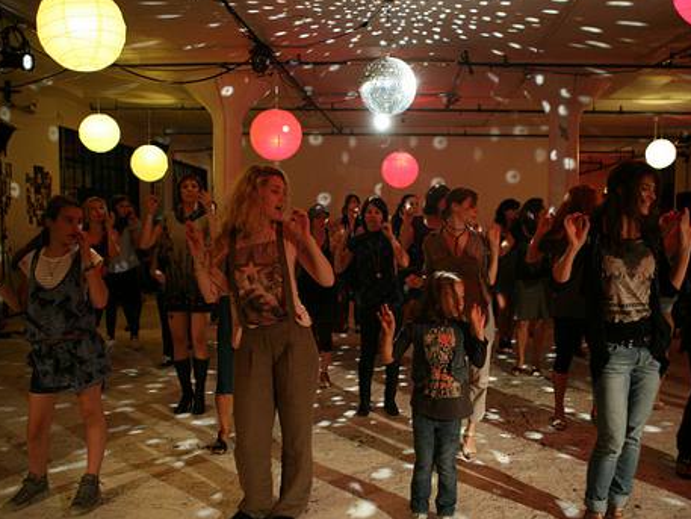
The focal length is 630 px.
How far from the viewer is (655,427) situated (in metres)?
4.01

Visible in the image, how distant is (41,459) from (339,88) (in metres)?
7.89

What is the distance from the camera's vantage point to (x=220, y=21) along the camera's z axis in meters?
6.58

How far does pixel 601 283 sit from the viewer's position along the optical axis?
8.19 feet

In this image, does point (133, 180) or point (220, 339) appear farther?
point (133, 180)

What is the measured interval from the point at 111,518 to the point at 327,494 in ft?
3.20

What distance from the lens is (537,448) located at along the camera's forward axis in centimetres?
363

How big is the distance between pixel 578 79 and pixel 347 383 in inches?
215

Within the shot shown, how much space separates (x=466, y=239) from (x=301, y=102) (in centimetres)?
861

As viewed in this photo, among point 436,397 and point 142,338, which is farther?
point 142,338

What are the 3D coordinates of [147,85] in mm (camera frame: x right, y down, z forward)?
(-3071, -2702, 9913)

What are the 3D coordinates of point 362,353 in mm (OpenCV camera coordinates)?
(116, 644, 4284)

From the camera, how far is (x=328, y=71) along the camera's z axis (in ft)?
28.7

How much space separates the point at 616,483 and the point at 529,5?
4.68m

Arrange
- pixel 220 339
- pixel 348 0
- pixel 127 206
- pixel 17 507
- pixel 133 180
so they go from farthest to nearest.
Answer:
1. pixel 133 180
2. pixel 127 206
3. pixel 348 0
4. pixel 220 339
5. pixel 17 507

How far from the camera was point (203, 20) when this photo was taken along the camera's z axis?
6540 millimetres

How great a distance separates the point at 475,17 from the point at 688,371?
12.9 feet

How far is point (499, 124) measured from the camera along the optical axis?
13.0 metres

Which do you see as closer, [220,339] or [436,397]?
[436,397]

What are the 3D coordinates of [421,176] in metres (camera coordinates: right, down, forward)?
(1.65, -1.81, 13.55)

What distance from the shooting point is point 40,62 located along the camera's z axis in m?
8.67

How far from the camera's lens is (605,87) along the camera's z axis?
8.17 metres

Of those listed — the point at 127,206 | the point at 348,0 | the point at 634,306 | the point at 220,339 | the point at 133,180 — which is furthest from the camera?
the point at 133,180
